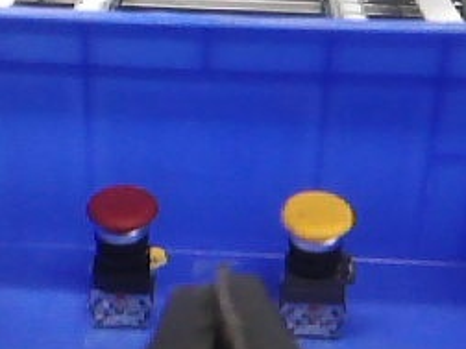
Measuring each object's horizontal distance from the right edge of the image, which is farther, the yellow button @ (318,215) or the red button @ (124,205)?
the red button

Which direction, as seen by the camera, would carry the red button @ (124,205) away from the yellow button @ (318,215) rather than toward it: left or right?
left

